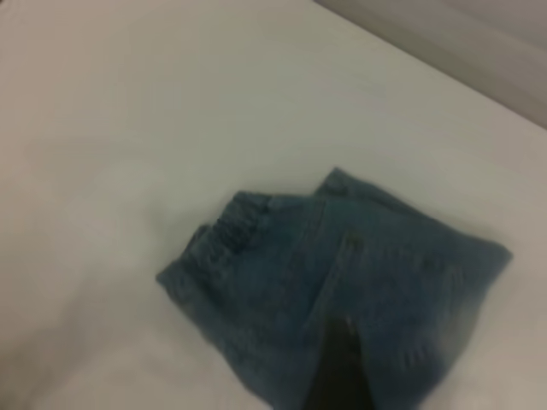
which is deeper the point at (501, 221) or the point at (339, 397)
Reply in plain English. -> Farther: the point at (501, 221)
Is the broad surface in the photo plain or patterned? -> Plain
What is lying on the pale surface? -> Blue denim shorts
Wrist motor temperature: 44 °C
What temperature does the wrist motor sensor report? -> The wrist motor sensor reports 44 °C.
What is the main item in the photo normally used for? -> Wearing as clothing
